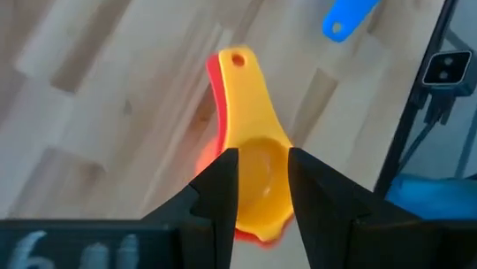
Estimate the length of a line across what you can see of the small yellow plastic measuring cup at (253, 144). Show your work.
Real size ≈ 14.6 cm
Endpoints: (230, 48), (276, 238)
Size in the image = sqrt((276 - 230)^2 + (238 - 48)^2) = 195 px
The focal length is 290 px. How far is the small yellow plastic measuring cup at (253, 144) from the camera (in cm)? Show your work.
Distance from the camera = focal length * real size / size in the image = 290 * 14.6 / 195 = 21.7 cm
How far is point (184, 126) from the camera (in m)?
0.248
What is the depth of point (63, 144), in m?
0.215
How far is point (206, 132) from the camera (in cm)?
25.5
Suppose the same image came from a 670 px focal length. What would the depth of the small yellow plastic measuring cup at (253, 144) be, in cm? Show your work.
Distance from the camera = focal length * real size / size in the image = 670 * 14.6 / 195 = 50.2 cm
